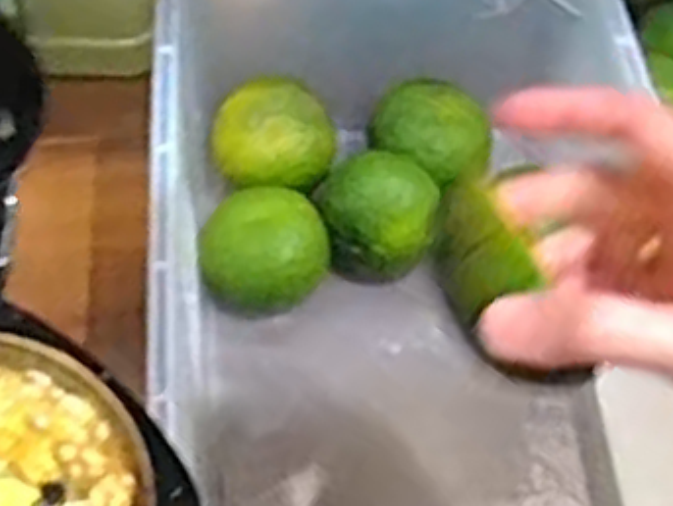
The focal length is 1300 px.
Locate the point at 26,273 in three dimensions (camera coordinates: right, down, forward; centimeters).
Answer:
(-19.0, 1.3, 78.9)

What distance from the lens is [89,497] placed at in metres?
0.46

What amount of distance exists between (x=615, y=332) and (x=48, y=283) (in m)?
0.51

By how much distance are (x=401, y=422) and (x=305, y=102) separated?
19.4 centimetres

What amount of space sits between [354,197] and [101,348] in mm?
171

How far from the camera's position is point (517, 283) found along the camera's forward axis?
361 millimetres

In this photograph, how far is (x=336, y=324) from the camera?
742 mm

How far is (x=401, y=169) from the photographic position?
713 mm

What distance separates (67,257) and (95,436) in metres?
0.34

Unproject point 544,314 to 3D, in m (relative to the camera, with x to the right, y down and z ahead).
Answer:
(0.055, 0.016, 0.351)

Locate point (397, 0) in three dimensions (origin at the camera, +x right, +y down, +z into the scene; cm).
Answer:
(3.6, -14.7, 75.2)

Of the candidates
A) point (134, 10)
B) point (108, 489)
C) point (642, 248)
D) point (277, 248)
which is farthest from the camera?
point (134, 10)

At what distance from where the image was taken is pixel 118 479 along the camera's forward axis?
47.0 centimetres

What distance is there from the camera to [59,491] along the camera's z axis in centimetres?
47.4

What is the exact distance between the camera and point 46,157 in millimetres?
815

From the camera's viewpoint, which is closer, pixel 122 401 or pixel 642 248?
pixel 642 248

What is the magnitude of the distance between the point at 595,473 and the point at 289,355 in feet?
0.58

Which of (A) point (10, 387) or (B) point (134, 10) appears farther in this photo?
(B) point (134, 10)

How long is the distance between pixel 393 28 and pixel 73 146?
232mm

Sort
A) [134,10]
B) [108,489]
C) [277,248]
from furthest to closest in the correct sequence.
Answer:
1. [134,10]
2. [277,248]
3. [108,489]

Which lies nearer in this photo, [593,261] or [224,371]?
[593,261]

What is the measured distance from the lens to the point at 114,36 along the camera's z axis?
807 mm

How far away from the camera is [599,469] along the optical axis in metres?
0.67
